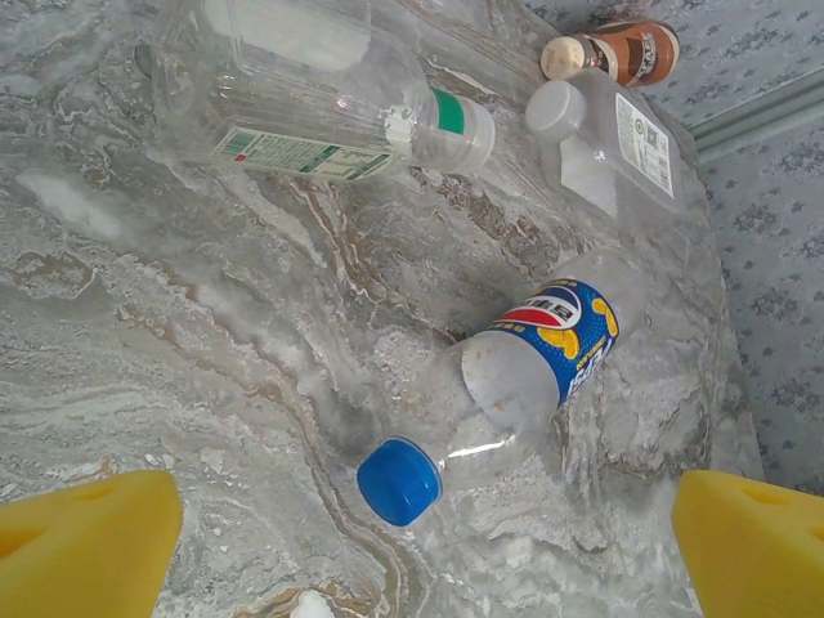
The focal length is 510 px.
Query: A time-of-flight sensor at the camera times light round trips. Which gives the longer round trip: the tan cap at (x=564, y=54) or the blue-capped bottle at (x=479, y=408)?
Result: The tan cap.
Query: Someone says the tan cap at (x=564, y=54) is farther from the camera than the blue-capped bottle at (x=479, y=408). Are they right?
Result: Yes.
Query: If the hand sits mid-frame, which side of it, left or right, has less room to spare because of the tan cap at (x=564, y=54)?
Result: Right.
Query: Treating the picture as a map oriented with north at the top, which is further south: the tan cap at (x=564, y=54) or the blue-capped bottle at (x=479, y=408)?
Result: The blue-capped bottle.
